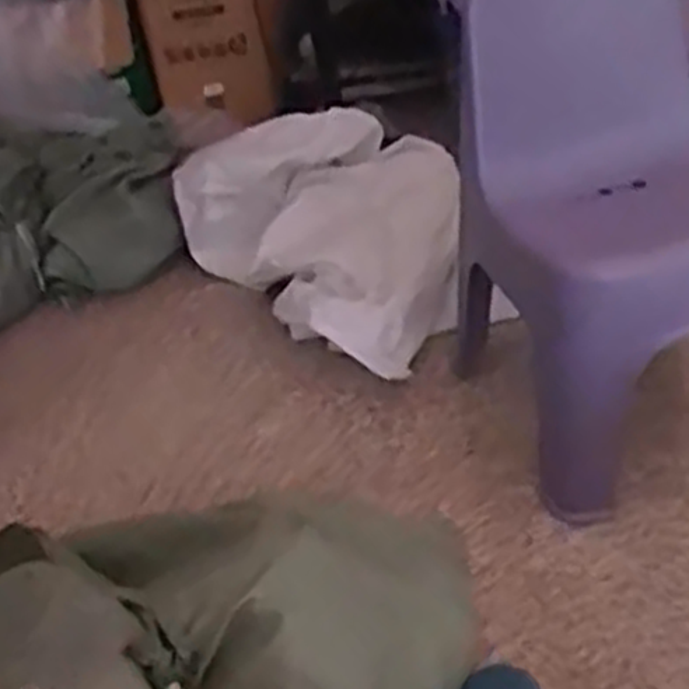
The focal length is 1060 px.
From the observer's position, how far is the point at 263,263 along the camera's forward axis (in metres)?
1.53

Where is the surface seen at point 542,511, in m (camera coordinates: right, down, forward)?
(0.229, 0.194, 1.212)

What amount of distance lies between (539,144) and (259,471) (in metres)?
0.52

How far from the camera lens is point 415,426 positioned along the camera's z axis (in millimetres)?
1332

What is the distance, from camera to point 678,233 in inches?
43.88

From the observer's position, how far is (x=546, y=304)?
1220mm

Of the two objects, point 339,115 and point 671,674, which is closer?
point 671,674

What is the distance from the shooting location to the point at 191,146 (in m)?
1.57

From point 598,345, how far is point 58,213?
0.85 metres

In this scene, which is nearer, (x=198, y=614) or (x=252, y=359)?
(x=198, y=614)

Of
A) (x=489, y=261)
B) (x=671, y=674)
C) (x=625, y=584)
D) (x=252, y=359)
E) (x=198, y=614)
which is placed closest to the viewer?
(x=198, y=614)

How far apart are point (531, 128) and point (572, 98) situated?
0.202 ft

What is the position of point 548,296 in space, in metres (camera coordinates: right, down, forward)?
(0.236, -0.056, 1.215)

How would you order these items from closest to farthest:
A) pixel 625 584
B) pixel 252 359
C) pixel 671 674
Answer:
pixel 671 674 → pixel 625 584 → pixel 252 359

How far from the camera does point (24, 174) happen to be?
1509mm

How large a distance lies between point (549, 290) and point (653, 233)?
0.459 feet

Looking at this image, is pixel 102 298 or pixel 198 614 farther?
pixel 102 298

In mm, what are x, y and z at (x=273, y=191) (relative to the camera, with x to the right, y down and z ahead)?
(-106, -230, 1604)

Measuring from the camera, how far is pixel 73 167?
5.023 ft

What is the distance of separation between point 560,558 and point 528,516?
0.07 m

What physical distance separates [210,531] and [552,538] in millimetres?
486

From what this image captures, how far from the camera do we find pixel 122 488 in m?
1.31

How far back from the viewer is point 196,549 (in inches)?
33.01
